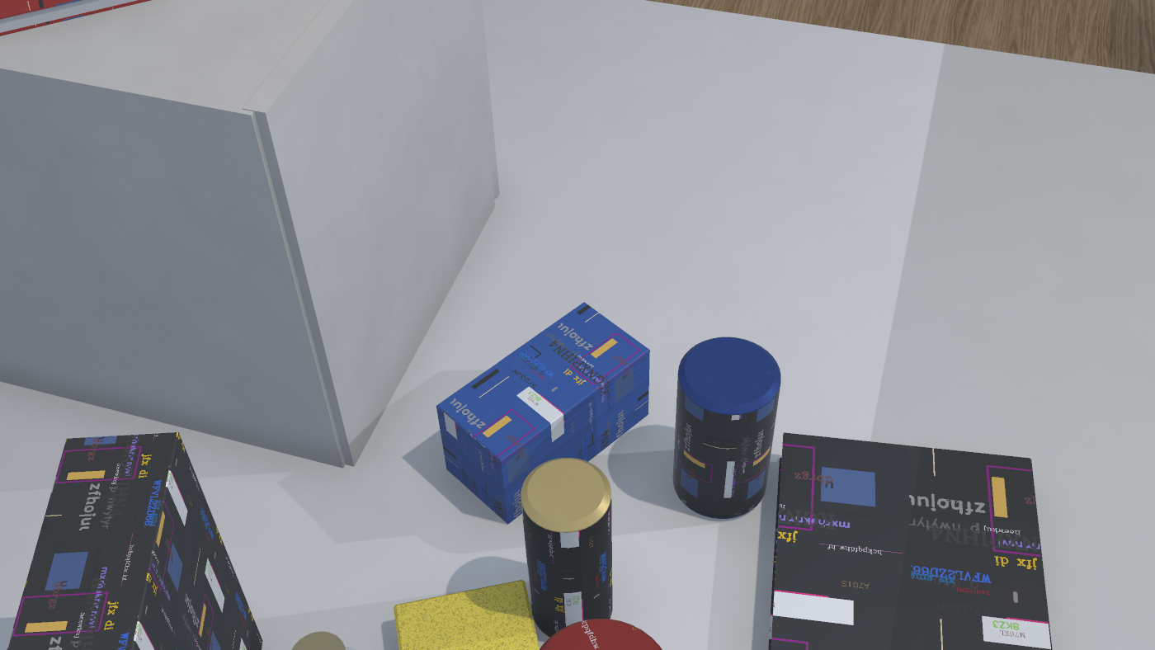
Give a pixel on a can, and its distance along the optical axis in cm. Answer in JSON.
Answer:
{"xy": [724, 426], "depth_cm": 81.0}

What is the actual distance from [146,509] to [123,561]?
3.1 cm

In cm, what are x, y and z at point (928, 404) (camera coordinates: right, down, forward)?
(26.2, 5.9, 95.4)

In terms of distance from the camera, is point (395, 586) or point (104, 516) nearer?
point (104, 516)

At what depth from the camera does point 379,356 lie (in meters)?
0.930

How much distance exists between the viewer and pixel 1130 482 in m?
0.900

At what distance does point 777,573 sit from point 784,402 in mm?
172

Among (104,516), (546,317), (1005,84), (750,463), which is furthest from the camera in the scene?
(1005,84)

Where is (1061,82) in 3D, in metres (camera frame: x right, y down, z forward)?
(0.463, -0.232, 1.222)

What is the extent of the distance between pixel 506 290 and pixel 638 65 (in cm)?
33.2

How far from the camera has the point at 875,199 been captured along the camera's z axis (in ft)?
3.654

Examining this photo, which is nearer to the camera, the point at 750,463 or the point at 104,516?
the point at 104,516

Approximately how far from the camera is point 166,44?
2.442ft

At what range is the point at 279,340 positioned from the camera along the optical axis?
0.838m

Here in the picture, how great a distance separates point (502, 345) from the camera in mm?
1006

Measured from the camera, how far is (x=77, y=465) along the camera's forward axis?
0.659 m

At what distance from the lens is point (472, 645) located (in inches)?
31.31

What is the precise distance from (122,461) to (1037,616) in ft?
1.805
